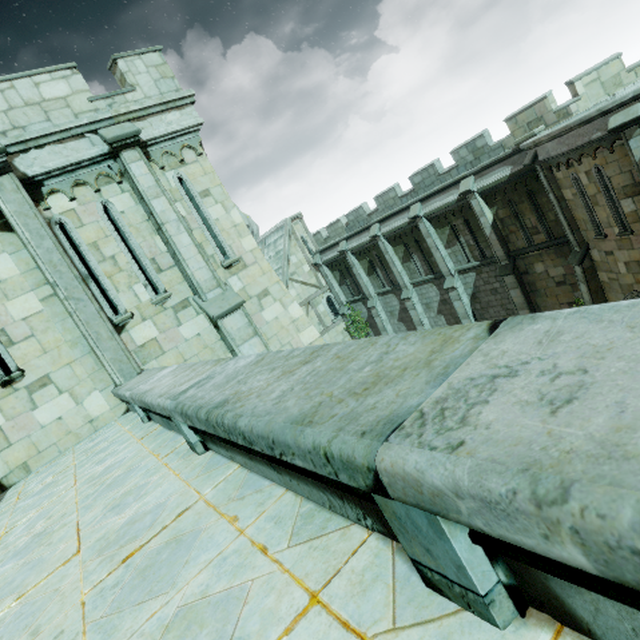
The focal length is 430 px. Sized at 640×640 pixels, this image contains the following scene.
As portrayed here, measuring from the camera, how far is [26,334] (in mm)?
8479

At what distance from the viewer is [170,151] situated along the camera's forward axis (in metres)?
10.2

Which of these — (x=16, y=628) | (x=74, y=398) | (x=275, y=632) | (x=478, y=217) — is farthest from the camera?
(x=478, y=217)

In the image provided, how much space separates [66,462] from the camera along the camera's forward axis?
725 cm

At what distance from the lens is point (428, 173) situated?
26.2 m

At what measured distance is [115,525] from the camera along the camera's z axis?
3.44m

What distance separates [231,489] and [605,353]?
8.30ft

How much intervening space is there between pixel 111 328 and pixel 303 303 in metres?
24.0

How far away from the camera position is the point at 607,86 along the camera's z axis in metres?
18.8

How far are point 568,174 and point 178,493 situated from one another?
55.4 feet

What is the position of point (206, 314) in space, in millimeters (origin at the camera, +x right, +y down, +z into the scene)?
(-2731, -147, 10272)

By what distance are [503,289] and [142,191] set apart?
18.6 metres

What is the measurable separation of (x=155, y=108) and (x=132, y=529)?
383 inches

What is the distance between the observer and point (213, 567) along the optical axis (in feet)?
7.36

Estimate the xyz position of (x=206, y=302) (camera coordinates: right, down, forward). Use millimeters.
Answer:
(-2659, -424, 9986)

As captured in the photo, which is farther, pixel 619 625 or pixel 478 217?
pixel 478 217

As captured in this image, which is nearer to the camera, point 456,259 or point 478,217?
point 478,217

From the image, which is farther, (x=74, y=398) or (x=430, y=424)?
(x=74, y=398)

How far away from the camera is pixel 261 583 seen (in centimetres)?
194

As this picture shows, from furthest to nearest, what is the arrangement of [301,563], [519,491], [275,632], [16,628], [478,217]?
[478,217] > [16,628] > [301,563] > [275,632] > [519,491]

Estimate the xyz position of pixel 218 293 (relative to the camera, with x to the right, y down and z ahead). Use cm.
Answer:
(-243, -66, 1020)

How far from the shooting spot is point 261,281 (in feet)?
36.4

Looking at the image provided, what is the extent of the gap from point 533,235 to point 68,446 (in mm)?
19708
